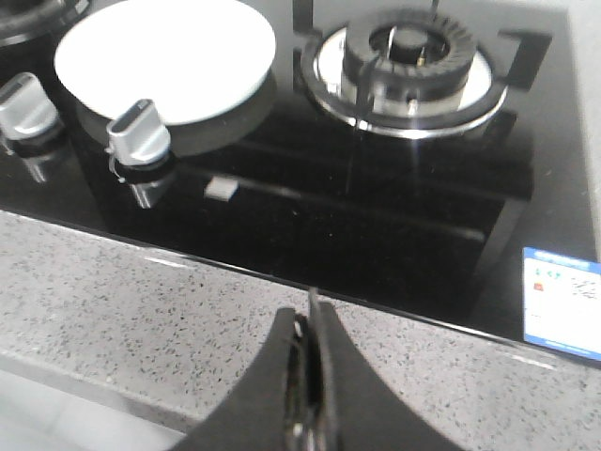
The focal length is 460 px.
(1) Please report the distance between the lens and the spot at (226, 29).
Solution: Around 443 mm.
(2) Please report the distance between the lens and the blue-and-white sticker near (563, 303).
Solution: Around 269 mm.
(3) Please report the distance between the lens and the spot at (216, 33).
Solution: Around 446 mm.
